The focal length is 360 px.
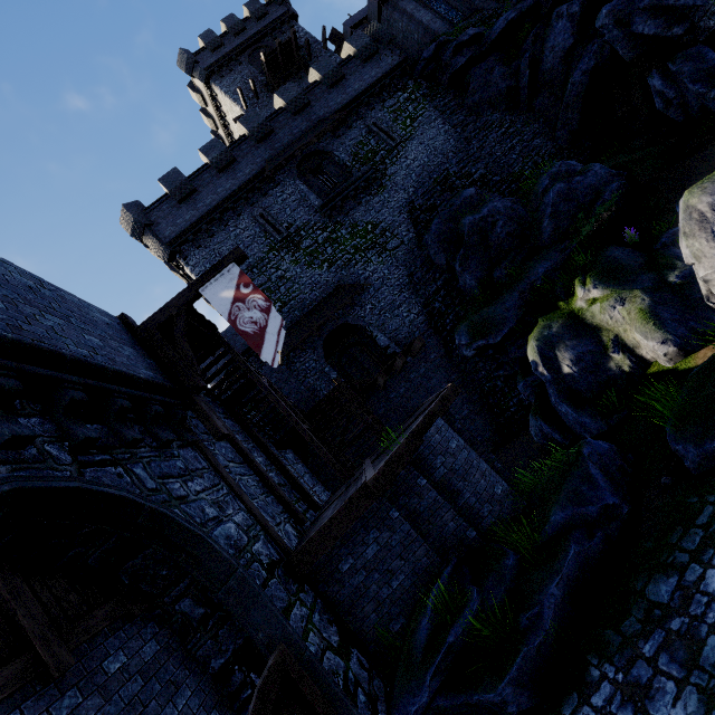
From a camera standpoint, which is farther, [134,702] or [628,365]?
[628,365]

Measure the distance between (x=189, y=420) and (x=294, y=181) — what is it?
17.7 meters

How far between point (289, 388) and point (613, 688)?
15.8 metres

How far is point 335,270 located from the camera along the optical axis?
797 inches

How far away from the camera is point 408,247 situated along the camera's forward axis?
67.3ft

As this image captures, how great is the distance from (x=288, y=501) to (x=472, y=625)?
213 inches

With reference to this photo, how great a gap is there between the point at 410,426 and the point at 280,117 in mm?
21470

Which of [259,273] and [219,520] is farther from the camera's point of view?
[259,273]

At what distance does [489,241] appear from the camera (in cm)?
1641

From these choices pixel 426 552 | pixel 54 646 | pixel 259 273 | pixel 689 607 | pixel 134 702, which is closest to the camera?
pixel 54 646

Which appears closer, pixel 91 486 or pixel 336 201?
pixel 91 486

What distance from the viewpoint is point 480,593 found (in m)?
6.48

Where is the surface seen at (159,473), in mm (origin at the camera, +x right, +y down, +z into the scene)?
(-3276, 1910, 5906)

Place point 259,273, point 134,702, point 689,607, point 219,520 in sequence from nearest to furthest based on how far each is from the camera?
point 134,702 → point 689,607 → point 219,520 → point 259,273

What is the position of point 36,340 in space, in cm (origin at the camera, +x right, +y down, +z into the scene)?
(-439, -24, 488)

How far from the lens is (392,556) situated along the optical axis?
752cm

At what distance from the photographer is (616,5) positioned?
15.8 meters

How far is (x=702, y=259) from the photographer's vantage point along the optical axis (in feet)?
21.1

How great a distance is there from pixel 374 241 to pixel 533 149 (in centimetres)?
1089

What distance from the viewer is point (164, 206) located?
20969 mm

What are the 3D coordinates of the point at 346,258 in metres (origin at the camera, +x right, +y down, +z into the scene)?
(-0.61, -5.64, 20.41)

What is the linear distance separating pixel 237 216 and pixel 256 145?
15.7ft

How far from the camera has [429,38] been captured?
2403 centimetres
